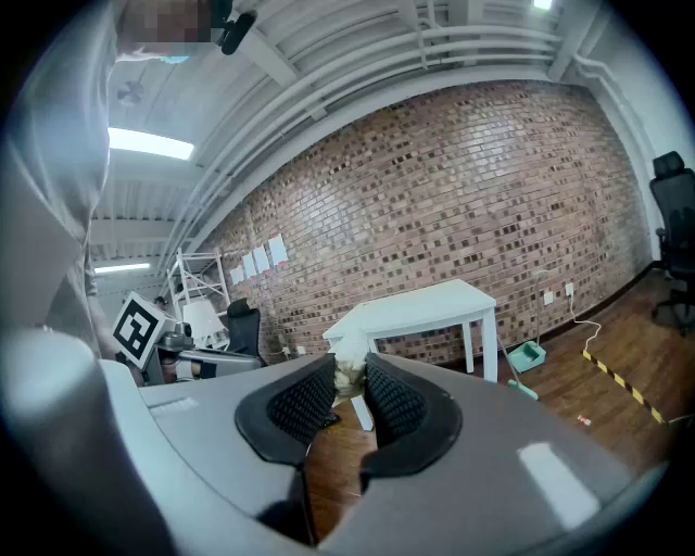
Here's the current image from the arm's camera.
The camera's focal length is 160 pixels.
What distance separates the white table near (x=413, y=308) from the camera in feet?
2.6
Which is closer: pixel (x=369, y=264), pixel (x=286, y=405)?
pixel (x=286, y=405)
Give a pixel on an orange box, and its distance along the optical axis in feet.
Orange box not visible
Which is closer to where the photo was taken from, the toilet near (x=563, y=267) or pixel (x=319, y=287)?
Not found
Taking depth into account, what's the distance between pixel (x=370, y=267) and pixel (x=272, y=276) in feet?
3.8
